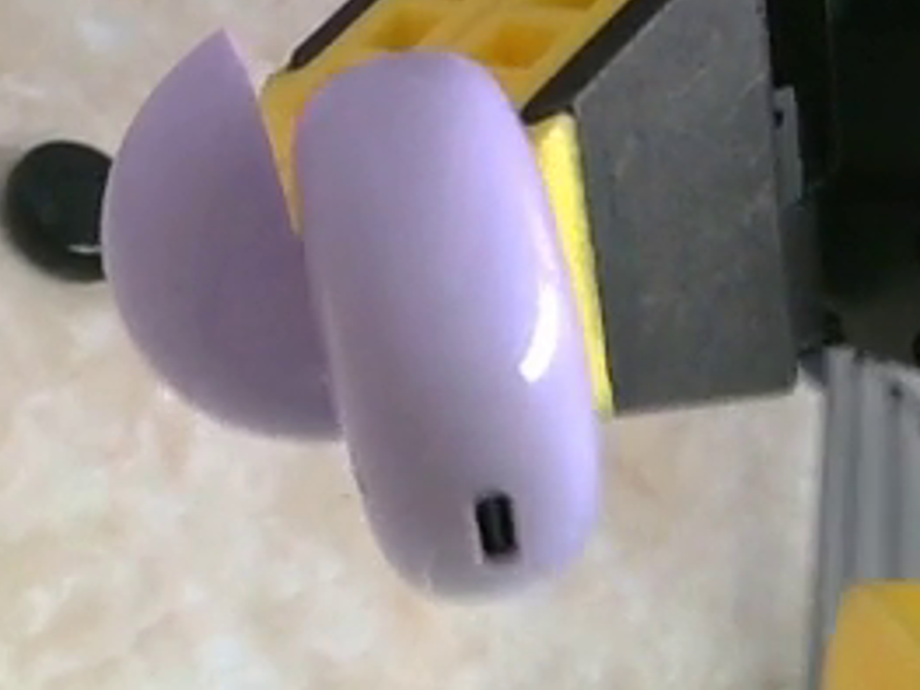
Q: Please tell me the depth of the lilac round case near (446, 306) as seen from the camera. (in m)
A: 0.104 m, roughly.
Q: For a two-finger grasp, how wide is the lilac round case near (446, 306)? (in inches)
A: Something like 0.8 in.
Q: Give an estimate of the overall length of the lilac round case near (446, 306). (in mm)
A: Roughly 44 mm at its longest.
